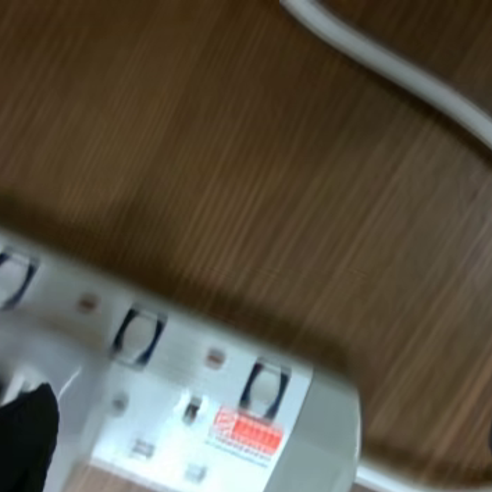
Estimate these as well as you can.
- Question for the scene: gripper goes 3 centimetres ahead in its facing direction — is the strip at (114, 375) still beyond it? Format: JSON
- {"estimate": true}
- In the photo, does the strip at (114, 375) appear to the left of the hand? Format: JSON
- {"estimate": true}
